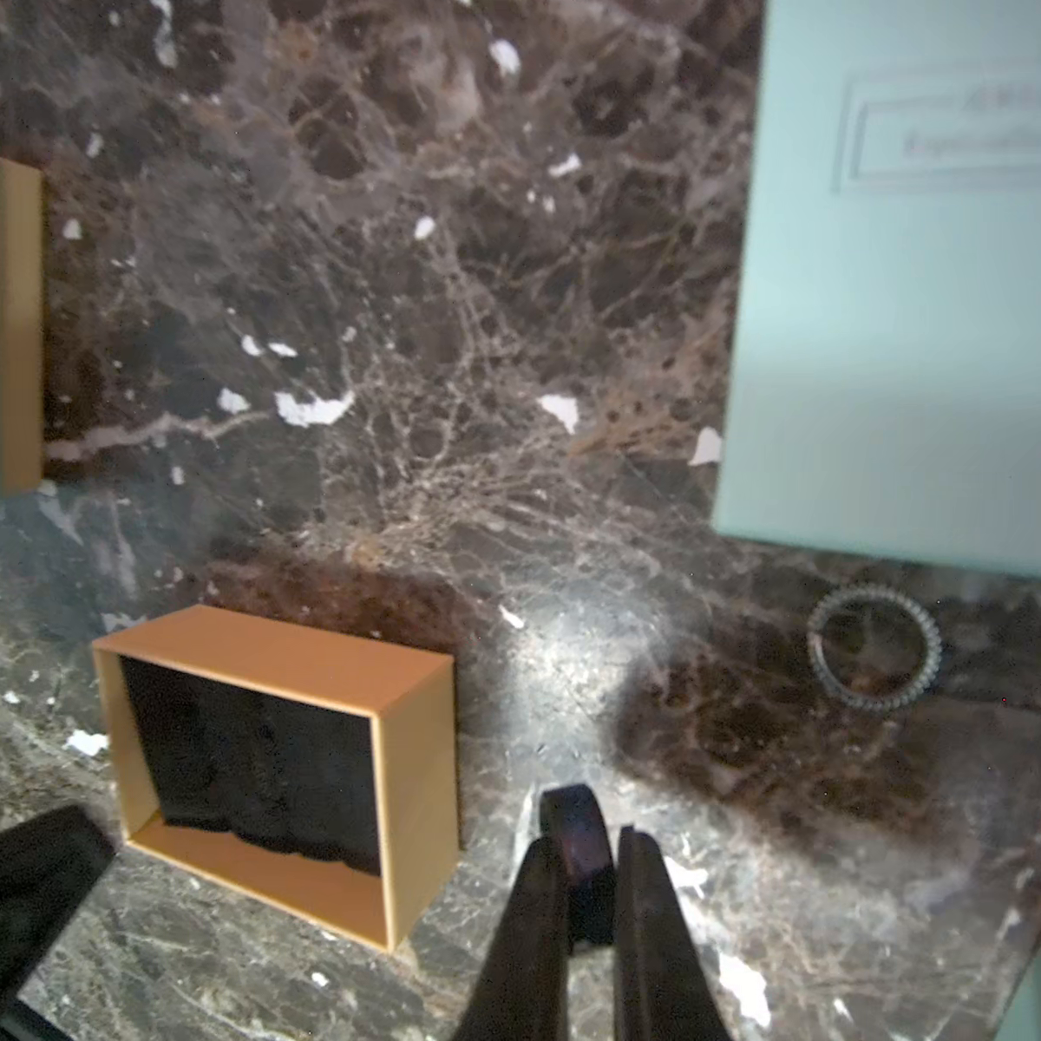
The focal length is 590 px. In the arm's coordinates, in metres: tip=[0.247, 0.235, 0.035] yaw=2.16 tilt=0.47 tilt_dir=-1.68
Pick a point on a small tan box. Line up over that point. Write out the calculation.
Small tan box: pixel (411, 812)
Spot straight below the gripper: (586, 868)
Error right in the image ≈ -0.038 m
Error up in the image ≈ -0.003 m
Image right, in the arm's axes = (cos(yaw), sin(yaw)) = (cos(2.16), sin(2.16)) = (-0.556, 0.831)
Image up, in the arm's axes = (-sin(yaw), cos(yaw)) = (-0.831, -0.556)
Move = error right × image right + error up × image up = -0.038 × (-0.556, 0.831) + (-0.003) × (-0.831, -0.556) = (0.024, -0.030) m
New position = tip + move = (0.247, 0.235) + (0.024, -0.030) = (0.271, 0.205) m
Distance to move = √(0.024² + (-0.030)²) = 0.038 m
Lined up to begin with (within 0.02 m)? 0.038 ≥ 0.02, so no
